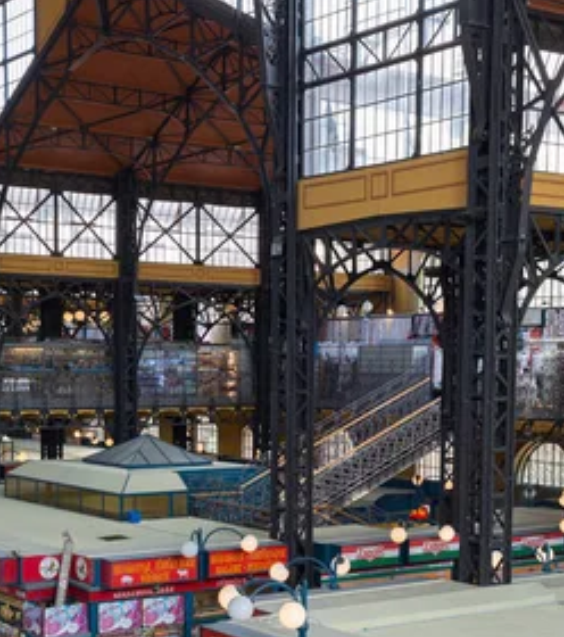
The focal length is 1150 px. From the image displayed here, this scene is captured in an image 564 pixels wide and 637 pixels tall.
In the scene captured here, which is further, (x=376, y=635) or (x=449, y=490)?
(x=449, y=490)

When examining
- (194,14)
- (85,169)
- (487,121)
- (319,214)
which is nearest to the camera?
(487,121)

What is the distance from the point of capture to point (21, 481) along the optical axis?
3181 cm

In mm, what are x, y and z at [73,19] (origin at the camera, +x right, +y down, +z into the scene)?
(-5687, -8106, 31985)

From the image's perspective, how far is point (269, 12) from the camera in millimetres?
25102

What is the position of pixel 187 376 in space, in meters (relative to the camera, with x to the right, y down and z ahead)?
(-3.55, 2.19, 43.10)

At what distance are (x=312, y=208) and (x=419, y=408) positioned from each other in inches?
348

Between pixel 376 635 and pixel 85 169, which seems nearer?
pixel 376 635

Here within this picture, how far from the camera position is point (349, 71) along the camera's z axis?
23.4 metres

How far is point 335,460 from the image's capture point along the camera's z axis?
28252 mm

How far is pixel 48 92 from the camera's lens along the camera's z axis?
3409cm

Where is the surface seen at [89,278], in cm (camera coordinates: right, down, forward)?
(-662, -135, 3960)

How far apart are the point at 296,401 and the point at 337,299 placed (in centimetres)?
233

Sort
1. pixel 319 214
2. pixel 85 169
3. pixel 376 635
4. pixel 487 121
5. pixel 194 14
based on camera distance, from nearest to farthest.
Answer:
pixel 376 635, pixel 487 121, pixel 319 214, pixel 194 14, pixel 85 169

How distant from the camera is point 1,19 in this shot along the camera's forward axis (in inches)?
1396

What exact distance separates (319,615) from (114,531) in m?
9.56

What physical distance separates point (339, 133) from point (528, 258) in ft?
15.0

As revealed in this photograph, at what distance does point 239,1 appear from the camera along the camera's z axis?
26836mm

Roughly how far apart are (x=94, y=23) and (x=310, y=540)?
52.7 feet

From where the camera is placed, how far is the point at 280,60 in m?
24.6

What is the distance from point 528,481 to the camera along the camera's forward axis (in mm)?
41312

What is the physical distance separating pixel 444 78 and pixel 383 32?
1.99 metres

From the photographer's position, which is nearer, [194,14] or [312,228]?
[312,228]
